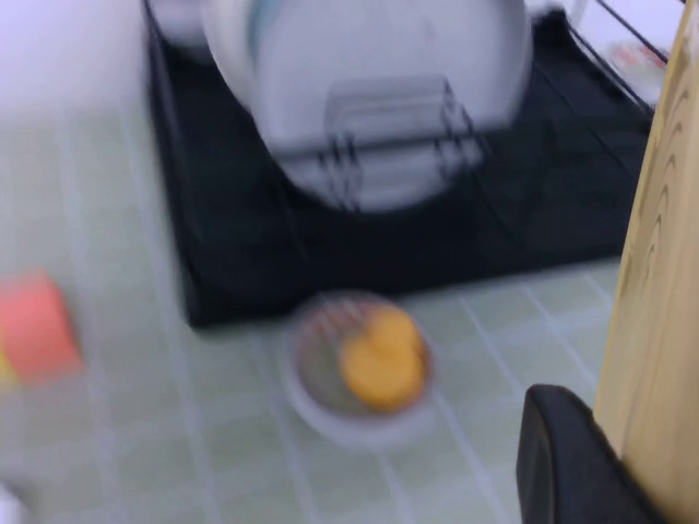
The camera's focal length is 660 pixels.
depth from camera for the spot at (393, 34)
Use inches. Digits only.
17.4

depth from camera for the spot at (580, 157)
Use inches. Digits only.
21.9

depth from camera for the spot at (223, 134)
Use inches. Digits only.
21.5

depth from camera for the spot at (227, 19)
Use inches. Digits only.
18.8

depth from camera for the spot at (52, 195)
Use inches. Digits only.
20.3

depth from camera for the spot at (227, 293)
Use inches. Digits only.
16.6

